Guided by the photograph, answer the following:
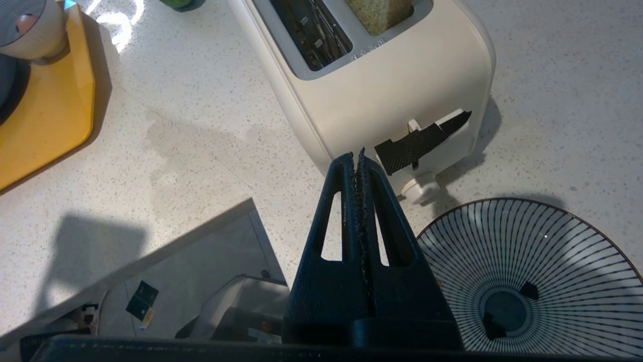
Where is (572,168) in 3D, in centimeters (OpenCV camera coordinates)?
(23.1, -1.2, 29.8)

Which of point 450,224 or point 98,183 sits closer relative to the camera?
point 450,224

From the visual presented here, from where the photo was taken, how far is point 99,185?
1.387 feet

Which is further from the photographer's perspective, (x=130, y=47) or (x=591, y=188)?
(x=130, y=47)

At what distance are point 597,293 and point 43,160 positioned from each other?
0.663 m

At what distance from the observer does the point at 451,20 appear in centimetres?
18.0

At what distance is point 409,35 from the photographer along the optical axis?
0.183m

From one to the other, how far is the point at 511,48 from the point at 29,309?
64.1 centimetres

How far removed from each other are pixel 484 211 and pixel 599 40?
0.221m

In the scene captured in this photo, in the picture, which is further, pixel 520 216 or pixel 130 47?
pixel 130 47

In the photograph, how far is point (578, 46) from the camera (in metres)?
0.327

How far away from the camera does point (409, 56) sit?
181 millimetres

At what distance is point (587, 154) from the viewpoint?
0.978ft

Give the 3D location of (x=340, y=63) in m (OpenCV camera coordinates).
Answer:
(0.010, -0.071, 0.195)

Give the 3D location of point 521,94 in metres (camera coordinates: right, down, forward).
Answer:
(0.200, -0.088, 0.326)

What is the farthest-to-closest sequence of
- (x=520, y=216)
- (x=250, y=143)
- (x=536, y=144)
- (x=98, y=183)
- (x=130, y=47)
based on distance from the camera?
(x=130, y=47) → (x=98, y=183) → (x=250, y=143) → (x=536, y=144) → (x=520, y=216)

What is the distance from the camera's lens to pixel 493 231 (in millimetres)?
287

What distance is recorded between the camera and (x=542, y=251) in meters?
0.274

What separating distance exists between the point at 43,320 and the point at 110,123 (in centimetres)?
26.2

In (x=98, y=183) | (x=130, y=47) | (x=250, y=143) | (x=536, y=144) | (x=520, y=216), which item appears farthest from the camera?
(x=130, y=47)

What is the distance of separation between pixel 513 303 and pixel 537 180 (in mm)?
115

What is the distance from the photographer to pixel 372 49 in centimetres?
19.2

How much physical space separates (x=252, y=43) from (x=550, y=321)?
0.317 meters
